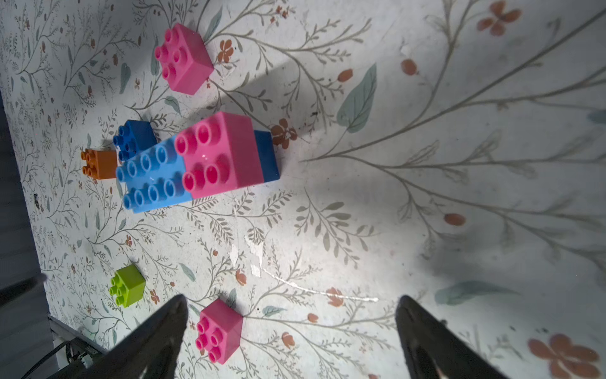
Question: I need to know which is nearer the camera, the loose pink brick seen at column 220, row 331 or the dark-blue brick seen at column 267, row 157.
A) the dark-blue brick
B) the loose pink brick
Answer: A

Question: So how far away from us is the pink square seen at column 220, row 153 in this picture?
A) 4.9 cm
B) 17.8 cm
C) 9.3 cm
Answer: C

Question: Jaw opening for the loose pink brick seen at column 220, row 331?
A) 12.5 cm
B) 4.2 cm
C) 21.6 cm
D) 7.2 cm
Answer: B

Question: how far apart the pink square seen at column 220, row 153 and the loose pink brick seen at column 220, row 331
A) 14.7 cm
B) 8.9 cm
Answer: A

